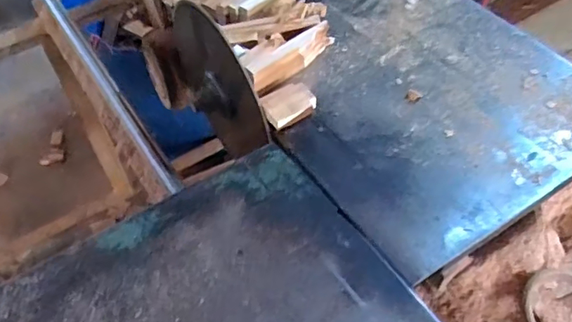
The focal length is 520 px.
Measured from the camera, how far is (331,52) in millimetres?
728

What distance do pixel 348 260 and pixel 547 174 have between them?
26.2cm

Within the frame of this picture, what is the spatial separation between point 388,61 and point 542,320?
370 mm

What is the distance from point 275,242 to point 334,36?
338 millimetres

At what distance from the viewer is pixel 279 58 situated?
66.5 cm

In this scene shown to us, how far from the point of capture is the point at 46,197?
1.513 m

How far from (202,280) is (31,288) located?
17.4 centimetres

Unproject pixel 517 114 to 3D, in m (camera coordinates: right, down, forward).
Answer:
(0.288, -0.058, 0.648)

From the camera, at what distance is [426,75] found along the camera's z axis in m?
0.696

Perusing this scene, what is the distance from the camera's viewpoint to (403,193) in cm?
59.0

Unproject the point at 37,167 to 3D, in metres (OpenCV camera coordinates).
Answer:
(-0.726, 0.020, 1.525)

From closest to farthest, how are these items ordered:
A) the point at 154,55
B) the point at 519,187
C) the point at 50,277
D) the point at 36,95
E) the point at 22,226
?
the point at 50,277 → the point at 519,187 → the point at 154,55 → the point at 22,226 → the point at 36,95

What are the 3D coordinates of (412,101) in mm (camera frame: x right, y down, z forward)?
(163, -76, 669)

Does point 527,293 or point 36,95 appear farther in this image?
point 36,95

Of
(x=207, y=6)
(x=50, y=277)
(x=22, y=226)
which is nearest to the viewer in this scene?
(x=50, y=277)

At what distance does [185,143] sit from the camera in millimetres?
1424

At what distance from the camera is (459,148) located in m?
0.621

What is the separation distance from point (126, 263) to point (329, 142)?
27.1 cm

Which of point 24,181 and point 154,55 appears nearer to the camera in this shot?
point 154,55

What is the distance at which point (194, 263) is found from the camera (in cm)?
54.2

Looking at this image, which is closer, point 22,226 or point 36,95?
point 22,226

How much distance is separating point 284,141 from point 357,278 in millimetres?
194

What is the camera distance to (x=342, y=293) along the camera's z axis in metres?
0.521
